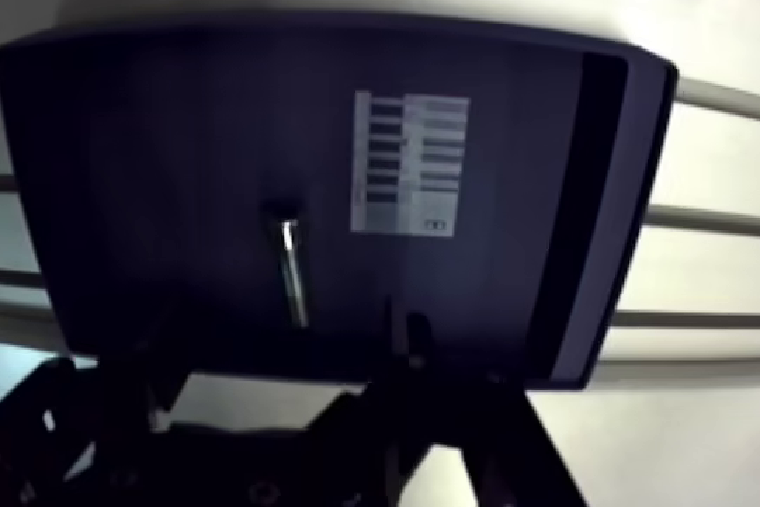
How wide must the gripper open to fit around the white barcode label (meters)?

0.036 m

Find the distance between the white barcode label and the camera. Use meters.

0.168 m

